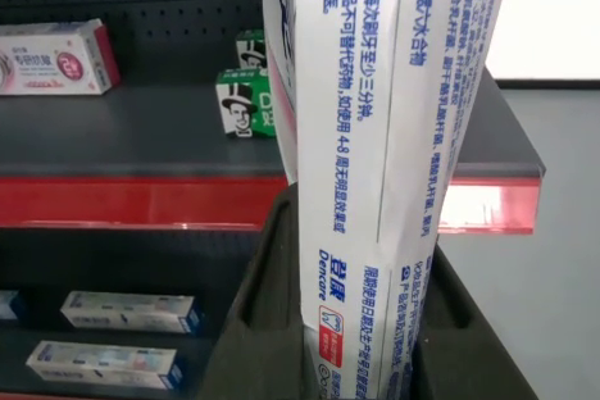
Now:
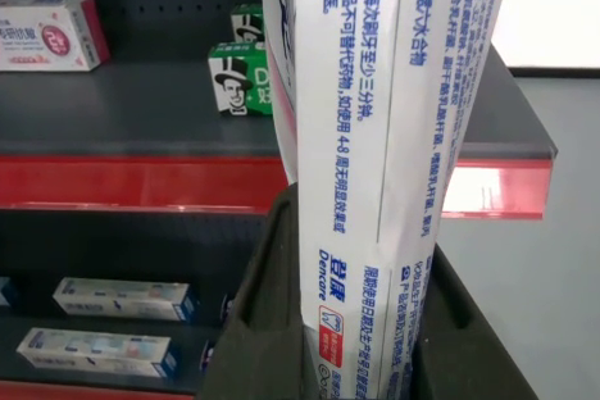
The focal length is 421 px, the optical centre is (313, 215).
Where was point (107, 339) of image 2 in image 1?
[114, 351]
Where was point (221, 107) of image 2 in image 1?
[227, 129]
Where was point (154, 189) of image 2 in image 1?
[160, 207]
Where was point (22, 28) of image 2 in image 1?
[38, 55]
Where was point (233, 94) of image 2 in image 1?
[239, 117]
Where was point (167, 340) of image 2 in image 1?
[173, 352]
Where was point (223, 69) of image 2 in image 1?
[230, 94]
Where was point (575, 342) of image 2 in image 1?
[577, 353]
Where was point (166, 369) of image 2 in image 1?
[172, 381]
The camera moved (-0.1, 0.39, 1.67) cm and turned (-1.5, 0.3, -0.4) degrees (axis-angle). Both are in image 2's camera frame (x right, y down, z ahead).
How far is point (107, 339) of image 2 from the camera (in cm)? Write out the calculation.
Match in image 1: (114, 351)
Lens distortion: small
Corrected for the turn = (114, 351) rotated by (1.5, -0.3, 0.4) degrees = (112, 338)
Disparity in x = 112 - 107 = 5 px, too small to triangulate
Depth ≈ 61.1 cm
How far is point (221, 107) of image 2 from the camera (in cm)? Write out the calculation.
Match in image 1: (227, 129)
Lens distortion: small
Corrected for the turn = (227, 129) rotated by (1.5, -0.3, 0.4) degrees = (225, 117)
Disparity in y = 117 - 107 = 10 px
Pixels from centre = 117 - 215 = -98 px
Depth = (focal length × move down - pixels from centre × move ahead) / disparity = (421 × 0.39 - (-98) × 1.67) / 10 = (164.19 - (-163.66)) / 10 = 327.85 / 10 = 32.8 cm
